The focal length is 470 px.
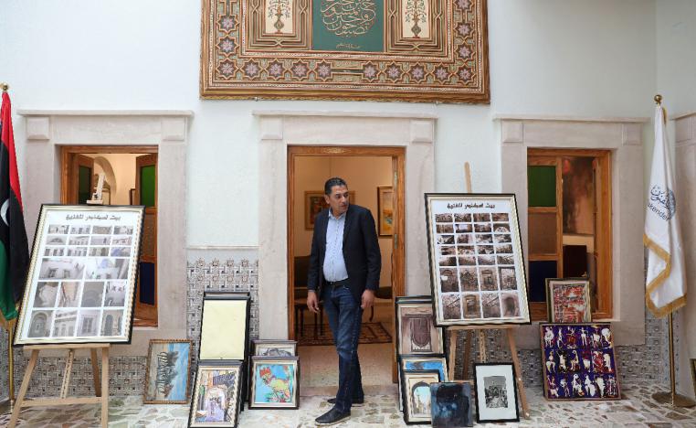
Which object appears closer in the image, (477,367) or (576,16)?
(477,367)

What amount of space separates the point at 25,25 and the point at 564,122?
4901 millimetres

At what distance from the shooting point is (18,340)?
10.8 feet

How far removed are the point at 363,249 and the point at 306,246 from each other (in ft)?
12.9

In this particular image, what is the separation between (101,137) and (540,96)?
397 cm

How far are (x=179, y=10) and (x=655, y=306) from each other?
493cm

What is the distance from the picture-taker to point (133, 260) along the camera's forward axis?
3584 millimetres

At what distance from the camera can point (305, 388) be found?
4.13m

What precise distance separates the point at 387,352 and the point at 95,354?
9.54ft

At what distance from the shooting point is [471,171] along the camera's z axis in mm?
4293

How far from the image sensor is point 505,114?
425cm

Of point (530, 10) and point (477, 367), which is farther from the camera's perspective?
point (530, 10)

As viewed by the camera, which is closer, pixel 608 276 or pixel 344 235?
pixel 344 235

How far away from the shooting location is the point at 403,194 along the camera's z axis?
425 cm

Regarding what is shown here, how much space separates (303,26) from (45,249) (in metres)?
2.79

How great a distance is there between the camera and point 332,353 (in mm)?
5195

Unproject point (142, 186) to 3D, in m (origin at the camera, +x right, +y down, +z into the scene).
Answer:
(-1.93, -0.26, 4.39)

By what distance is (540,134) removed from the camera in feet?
14.1

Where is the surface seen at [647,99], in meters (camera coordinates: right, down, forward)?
(2.85, -1.09, 4.45)

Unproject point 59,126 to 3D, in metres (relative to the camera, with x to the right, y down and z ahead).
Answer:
(-2.50, -0.76, 4.06)

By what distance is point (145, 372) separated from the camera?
13.0 ft
